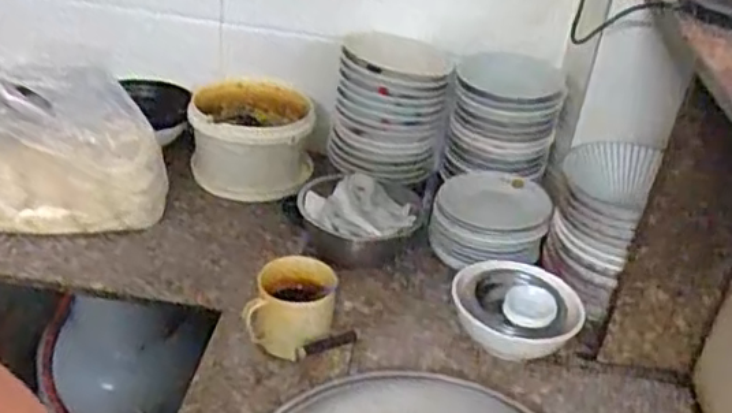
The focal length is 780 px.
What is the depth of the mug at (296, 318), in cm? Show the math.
Opposite edges: (291, 255), (291, 361)
Actual span ≈ 13.5 cm
Span in pixels = 361 - 255 = 106 px
Depth = focal length · actual span / span in pixels = 780 · 13.5 / 106 = 99.3 cm
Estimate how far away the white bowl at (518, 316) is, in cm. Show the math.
Opposite edges: (456, 310), (585, 310)
Actual span ≈ 17.4 cm
Span in pixels = 585 - 456 = 129 px
Depth = focal length · actual span / span in pixels = 780 · 17.4 / 129 = 105.2 cm
